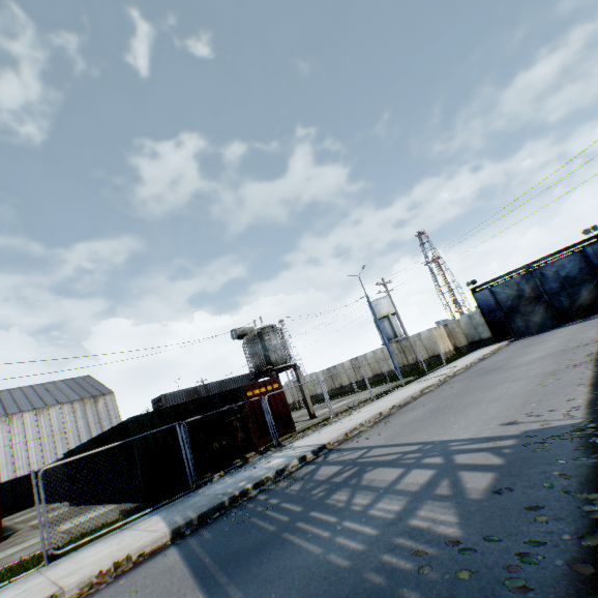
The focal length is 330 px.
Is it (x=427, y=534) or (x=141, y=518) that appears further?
(x=141, y=518)

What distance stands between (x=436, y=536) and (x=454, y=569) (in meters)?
0.68

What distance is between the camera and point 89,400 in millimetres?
49089

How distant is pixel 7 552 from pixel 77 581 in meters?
8.60

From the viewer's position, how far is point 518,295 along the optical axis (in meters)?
32.7

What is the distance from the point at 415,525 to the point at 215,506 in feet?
18.0

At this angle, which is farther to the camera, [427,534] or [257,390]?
[257,390]

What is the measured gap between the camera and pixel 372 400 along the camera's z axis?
1835 centimetres

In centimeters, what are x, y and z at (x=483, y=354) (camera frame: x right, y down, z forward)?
(1401, 431, 2551)

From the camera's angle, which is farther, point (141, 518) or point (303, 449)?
point (303, 449)

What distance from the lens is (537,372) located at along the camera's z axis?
11.7 meters

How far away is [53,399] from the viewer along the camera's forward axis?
47941 mm

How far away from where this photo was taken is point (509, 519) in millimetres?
3655

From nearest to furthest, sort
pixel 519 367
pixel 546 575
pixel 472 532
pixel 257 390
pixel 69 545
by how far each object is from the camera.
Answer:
1. pixel 546 575
2. pixel 472 532
3. pixel 69 545
4. pixel 519 367
5. pixel 257 390

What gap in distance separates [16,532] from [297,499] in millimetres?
17890

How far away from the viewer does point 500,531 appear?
138 inches

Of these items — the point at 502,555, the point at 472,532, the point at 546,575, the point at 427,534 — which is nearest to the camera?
the point at 546,575

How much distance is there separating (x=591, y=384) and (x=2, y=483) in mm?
42699

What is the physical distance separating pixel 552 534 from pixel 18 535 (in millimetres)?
20404

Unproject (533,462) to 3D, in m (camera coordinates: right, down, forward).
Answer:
(3.39, 2.40, 4.85)

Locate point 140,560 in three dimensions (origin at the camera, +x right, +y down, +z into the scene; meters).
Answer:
(-3.13, 5.16, 6.33)

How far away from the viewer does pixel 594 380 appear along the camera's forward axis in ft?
26.9

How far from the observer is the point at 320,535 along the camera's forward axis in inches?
189
